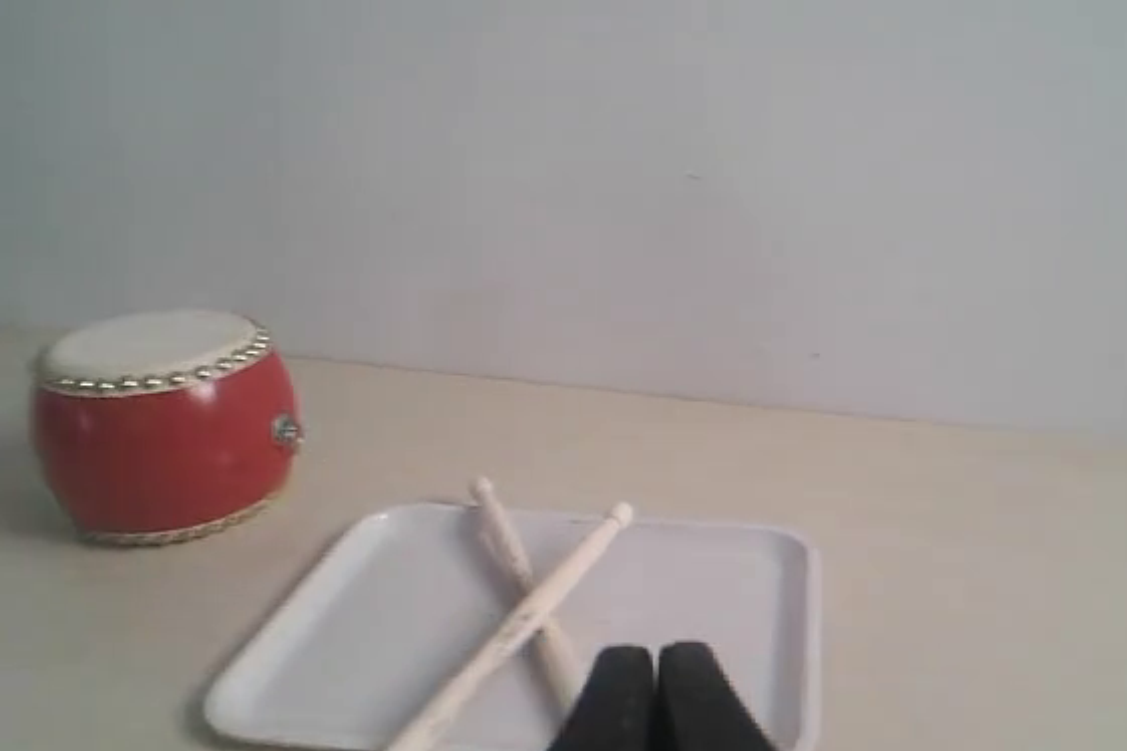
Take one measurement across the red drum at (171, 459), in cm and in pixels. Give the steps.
Actual size ≈ 13.4 cm
Endpoints: (143, 317), (187, 539)
Size in the image = √((187 − 143)² + (539 − 317)²) = 226 px
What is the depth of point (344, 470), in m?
0.64
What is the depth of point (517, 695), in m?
0.43
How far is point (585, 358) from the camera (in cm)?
74.7
